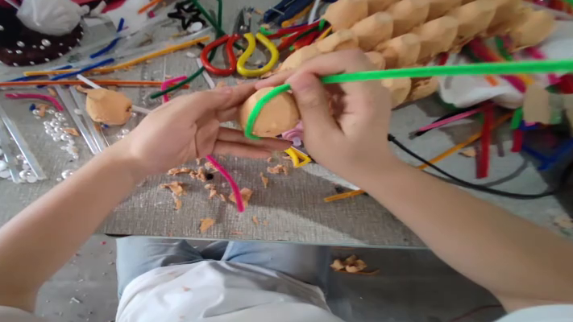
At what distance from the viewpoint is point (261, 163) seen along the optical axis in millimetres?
312

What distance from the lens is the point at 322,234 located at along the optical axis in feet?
0.923

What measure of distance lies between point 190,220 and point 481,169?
339mm

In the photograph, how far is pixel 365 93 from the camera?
0.650 ft

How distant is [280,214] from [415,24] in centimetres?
36.1

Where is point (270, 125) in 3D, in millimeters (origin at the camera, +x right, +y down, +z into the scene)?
(-14, -35, 206)

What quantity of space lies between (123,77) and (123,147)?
0.803 ft

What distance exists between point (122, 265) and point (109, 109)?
1.539ft

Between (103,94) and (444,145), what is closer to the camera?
(103,94)

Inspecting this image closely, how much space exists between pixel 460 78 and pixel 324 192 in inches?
10.98

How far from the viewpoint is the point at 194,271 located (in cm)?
39.4

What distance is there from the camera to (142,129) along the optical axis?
0.184 metres

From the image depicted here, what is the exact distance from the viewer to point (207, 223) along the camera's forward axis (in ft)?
0.821

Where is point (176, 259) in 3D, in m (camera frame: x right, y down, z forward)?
(-0.224, 0.275, 0.468)

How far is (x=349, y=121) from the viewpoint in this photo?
0.211m

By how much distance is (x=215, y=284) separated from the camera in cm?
34.7

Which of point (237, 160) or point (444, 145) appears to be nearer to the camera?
point (237, 160)

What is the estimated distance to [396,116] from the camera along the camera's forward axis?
0.400 metres

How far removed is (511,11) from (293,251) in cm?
50.8

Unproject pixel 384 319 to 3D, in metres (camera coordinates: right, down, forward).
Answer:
(0.392, 0.862, 1.106)
